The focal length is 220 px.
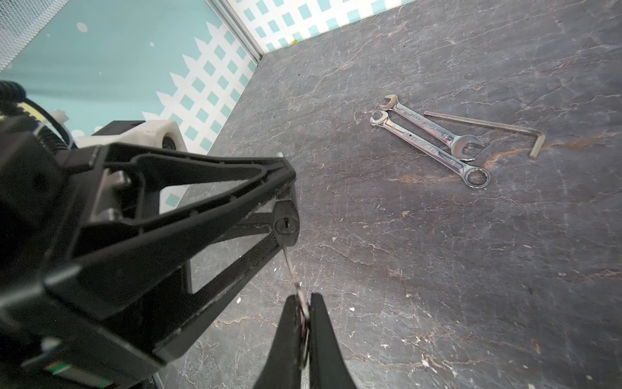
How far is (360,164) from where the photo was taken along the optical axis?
0.305 m

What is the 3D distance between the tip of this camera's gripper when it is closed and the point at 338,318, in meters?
0.165

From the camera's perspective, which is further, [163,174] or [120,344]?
[163,174]

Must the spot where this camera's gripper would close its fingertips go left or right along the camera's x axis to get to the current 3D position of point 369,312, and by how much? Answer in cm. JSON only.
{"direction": "right", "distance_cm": 6.5}

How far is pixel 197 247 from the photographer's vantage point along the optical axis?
0.076 metres

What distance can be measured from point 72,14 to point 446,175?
2.353 ft

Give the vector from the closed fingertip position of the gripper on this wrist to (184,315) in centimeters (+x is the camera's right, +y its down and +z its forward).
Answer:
(-5.0, 0.1, -0.3)

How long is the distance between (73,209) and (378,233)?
243 mm

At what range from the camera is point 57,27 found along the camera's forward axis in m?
0.420

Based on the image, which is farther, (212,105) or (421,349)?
(212,105)

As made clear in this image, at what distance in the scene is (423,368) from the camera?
0.594ft

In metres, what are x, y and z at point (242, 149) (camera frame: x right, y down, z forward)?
(-0.144, -0.079, 0.498)

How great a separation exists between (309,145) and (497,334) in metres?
0.306

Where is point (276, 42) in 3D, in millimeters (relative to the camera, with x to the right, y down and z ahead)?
(-91, -415, 674)

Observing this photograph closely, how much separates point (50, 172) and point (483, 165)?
1.000 feet

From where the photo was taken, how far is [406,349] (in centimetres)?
19.2

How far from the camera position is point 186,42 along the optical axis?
58.8 centimetres

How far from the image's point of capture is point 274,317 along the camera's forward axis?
274 millimetres

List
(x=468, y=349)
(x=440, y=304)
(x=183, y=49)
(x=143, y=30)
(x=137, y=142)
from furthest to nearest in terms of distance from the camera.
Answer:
(x=183, y=49), (x=143, y=30), (x=440, y=304), (x=468, y=349), (x=137, y=142)

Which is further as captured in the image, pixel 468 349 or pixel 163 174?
pixel 468 349

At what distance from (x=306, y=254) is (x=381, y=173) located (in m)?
0.139

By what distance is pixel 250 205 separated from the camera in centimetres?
8.8

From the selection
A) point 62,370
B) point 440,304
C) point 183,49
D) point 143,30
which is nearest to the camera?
point 62,370

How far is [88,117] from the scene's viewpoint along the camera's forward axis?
47.0cm

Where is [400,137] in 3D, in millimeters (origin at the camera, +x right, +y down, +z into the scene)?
(122, -59, 281)

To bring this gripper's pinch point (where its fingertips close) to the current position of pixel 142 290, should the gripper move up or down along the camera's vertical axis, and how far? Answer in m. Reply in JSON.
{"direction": "up", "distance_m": 0.021}

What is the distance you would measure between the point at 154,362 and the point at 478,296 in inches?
8.92
